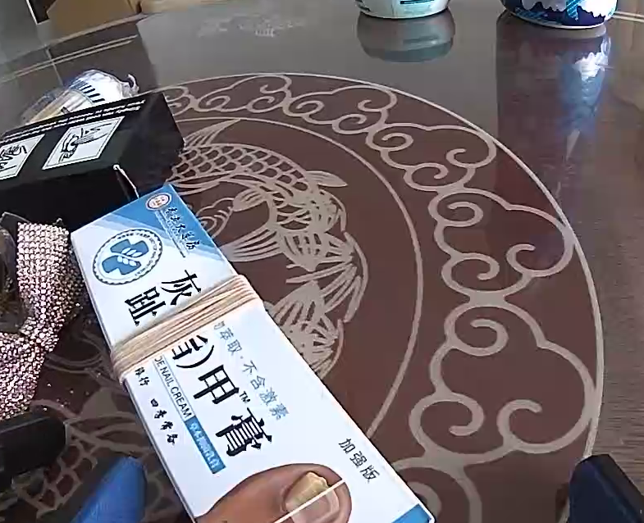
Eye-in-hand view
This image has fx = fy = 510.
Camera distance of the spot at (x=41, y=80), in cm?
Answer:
The spot at (x=41, y=80) lies at roughly 39.9cm from the camera.
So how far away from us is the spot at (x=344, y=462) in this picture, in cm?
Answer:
The spot at (x=344, y=462) is at a depth of 9.8cm.
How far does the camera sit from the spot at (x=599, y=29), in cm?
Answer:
The spot at (x=599, y=29) is at a depth of 29.0cm.
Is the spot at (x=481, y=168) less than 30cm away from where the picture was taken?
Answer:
yes
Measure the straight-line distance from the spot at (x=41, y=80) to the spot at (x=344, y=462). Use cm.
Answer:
A string stretched from the spot at (x=41, y=80) to the spot at (x=344, y=462) would measure 45.7cm.
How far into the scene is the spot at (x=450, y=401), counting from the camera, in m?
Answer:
The distance from the camera to the spot at (x=450, y=401) is 0.128m.
